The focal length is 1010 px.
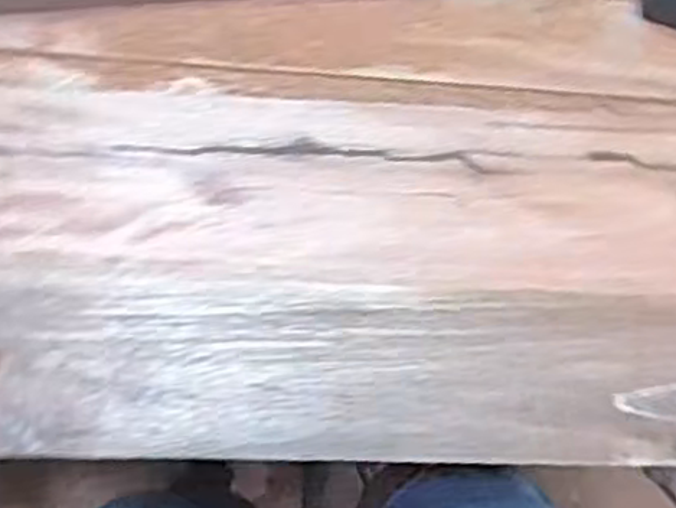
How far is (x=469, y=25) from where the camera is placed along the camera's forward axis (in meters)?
0.688

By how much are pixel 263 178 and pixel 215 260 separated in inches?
2.42

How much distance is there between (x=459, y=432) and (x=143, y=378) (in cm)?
18.8

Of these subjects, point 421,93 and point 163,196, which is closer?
point 163,196

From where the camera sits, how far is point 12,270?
0.577m

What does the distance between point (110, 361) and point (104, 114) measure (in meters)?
0.162

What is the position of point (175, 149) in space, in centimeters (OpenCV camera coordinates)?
(-10.1, -6.5, 62.7)

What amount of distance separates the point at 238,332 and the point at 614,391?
227 mm

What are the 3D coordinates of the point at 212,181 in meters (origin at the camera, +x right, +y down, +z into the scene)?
(-0.077, -0.045, 0.621)

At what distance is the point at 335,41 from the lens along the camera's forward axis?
2.224 feet

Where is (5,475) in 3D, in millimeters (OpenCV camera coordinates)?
(-440, 292, 1311)

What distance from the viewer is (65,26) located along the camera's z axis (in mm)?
656

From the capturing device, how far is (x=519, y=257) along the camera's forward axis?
0.635 m

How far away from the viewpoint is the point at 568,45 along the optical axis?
0.697 meters

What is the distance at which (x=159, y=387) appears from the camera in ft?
1.885

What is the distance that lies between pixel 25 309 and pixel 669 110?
44.1 centimetres

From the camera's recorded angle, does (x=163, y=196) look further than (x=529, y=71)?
No

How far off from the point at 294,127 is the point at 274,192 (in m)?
0.046

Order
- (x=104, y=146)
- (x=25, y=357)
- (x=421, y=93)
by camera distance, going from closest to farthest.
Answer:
1. (x=25, y=357)
2. (x=104, y=146)
3. (x=421, y=93)

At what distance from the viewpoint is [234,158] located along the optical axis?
0.628 meters

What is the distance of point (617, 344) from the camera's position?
24.23 inches

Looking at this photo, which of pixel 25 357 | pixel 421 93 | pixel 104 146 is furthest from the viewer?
pixel 421 93

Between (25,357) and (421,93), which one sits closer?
(25,357)
